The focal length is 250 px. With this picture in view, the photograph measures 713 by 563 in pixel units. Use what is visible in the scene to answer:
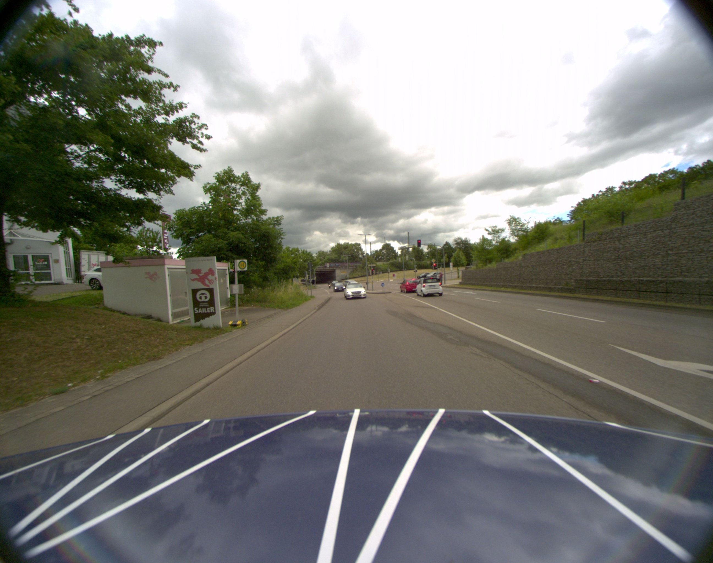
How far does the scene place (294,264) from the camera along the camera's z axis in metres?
23.4

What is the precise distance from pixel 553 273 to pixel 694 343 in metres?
11.9

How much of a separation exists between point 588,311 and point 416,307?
7454mm

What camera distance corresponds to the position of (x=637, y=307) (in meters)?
9.69

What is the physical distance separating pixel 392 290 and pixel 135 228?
2919 cm

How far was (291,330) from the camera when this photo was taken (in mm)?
9003

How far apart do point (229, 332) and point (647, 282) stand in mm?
16698

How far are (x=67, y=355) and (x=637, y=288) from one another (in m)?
18.4

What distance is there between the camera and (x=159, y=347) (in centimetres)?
625

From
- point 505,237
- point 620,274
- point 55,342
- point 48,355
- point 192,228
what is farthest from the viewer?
point 505,237

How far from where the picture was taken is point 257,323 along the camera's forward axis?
1087cm

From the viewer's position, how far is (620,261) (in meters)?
11.6

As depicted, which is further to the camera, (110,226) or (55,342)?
(110,226)

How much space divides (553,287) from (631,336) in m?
11.3

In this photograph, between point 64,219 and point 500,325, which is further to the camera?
point 500,325

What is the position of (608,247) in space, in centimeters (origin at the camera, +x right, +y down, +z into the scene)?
(1229, -180, 1229)

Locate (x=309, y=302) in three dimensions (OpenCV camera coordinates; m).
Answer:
(-4.06, 1.50, 20.87)

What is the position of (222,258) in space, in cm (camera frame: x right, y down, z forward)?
(-783, -149, 1444)

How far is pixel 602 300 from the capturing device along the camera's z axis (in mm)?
12072

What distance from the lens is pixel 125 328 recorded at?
22.2 feet

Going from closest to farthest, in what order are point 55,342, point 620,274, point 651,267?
1. point 55,342
2. point 651,267
3. point 620,274

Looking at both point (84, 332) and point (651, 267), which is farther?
point (651, 267)

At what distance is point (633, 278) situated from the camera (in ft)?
36.0
